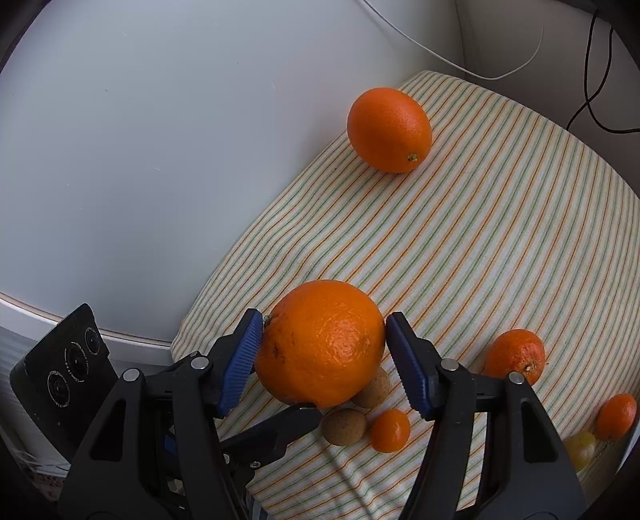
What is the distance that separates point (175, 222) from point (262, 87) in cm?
13.1

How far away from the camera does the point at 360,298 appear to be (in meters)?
0.112

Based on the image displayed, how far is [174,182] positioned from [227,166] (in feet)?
0.152

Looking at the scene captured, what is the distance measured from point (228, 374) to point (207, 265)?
0.605 feet

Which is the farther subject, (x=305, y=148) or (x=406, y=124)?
(x=305, y=148)

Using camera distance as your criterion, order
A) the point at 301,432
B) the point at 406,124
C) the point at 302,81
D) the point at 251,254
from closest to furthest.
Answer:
the point at 301,432 < the point at 406,124 < the point at 302,81 < the point at 251,254

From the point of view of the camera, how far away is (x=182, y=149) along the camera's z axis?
0.149 m

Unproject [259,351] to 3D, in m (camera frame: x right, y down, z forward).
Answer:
(-0.029, 0.046, 0.107)

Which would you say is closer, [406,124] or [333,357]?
[333,357]

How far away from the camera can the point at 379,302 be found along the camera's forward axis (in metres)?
0.156

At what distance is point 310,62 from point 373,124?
0.277ft

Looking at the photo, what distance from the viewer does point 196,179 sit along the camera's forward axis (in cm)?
17.1

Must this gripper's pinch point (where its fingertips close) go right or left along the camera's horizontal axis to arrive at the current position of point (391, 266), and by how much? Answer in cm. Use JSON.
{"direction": "right", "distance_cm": 4.6}

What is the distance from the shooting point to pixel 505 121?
15.5 centimetres

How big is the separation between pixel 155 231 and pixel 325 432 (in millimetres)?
198

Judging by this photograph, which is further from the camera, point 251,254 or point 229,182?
point 251,254

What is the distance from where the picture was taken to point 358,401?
4.88 inches

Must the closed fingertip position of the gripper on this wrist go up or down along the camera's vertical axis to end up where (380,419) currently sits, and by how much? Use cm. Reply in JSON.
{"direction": "down", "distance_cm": 6.0}

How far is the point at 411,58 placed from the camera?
0.691 ft

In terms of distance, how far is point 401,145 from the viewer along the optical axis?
152 millimetres

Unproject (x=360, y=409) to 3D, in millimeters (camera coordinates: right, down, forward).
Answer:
(25, 100, 133)

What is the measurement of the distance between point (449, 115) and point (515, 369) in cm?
21.3

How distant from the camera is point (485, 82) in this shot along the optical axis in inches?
10.20

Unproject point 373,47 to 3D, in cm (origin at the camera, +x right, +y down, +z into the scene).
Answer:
(5.2, -20.7, 18.0)

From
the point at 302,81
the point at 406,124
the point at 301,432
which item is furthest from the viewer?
the point at 302,81

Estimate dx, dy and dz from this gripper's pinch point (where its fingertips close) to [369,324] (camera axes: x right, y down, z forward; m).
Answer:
(0.020, -0.005, -0.026)

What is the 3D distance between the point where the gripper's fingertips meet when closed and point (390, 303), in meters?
0.049
